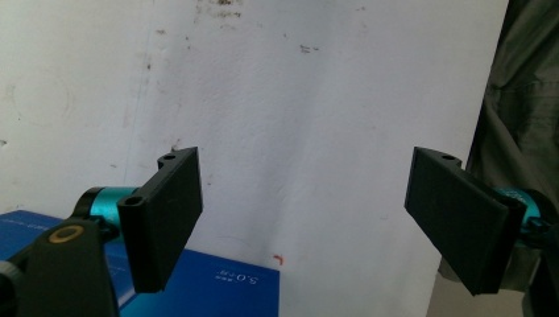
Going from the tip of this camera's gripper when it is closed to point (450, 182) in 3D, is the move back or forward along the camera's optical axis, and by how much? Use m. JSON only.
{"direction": "back", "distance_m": 0.031}

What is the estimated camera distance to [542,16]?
272 mm

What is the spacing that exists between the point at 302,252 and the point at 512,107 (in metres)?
0.26

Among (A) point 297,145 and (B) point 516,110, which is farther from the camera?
(B) point 516,110

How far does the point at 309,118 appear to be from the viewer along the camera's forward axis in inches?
9.95

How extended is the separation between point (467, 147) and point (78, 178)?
352 mm

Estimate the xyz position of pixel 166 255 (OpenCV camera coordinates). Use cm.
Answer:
(-3.0, 2.5, 7.4)

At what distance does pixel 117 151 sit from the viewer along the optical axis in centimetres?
25.6

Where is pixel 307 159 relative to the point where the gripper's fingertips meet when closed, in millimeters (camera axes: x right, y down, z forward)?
(15, -7, 142)

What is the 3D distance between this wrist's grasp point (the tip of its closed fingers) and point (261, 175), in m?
0.15

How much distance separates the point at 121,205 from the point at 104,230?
0.01m

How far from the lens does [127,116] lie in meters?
0.25

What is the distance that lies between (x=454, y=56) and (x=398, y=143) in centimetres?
8.9

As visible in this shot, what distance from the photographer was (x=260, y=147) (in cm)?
25.5

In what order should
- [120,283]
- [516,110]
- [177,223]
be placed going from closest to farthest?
1. [177,223]
2. [120,283]
3. [516,110]

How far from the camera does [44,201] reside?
260 millimetres

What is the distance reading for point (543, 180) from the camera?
269 millimetres

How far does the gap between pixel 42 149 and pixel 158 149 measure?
106mm

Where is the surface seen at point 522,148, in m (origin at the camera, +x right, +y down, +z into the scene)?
(0.234, -0.010, 0.273)

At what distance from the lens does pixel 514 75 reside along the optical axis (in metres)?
0.29

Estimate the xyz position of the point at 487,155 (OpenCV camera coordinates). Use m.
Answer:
(0.207, -0.003, 0.283)

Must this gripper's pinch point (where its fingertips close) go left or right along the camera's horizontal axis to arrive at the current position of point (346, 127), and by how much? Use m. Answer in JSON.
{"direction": "right", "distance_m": 0.049}

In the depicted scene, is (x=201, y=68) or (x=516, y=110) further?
(x=516, y=110)

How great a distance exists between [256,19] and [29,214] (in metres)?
0.27

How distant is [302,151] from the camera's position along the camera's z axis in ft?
0.84

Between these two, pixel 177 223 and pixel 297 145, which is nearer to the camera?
pixel 177 223

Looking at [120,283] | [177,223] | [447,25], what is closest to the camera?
[177,223]
